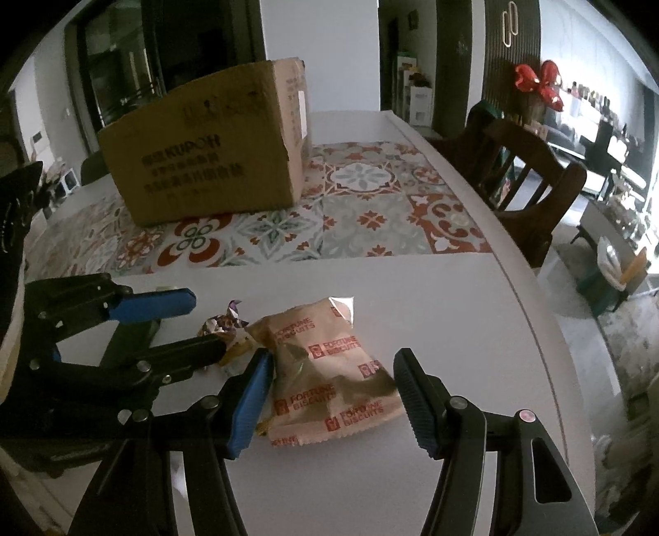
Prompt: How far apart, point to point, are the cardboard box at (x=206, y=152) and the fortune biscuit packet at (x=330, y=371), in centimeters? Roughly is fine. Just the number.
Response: 22

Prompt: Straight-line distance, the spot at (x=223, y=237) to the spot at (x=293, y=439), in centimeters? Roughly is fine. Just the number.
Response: 20

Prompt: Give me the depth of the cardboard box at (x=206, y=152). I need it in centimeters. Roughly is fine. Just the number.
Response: 19

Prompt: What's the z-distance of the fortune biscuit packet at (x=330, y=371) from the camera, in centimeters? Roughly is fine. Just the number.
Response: 11

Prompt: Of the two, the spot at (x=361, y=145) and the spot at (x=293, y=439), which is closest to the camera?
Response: spot at (x=293, y=439)

